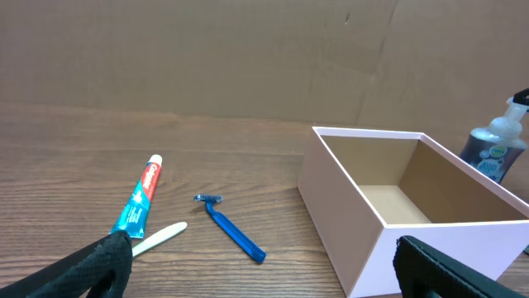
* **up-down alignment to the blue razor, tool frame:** Down: 15.4 centimeters.
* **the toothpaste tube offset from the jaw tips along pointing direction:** 15.9 centimeters.
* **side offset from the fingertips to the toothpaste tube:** Left: 14.9 centimeters.
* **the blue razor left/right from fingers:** Left: 1.8 centimeters.
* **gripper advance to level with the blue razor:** 14.8 centimeters.
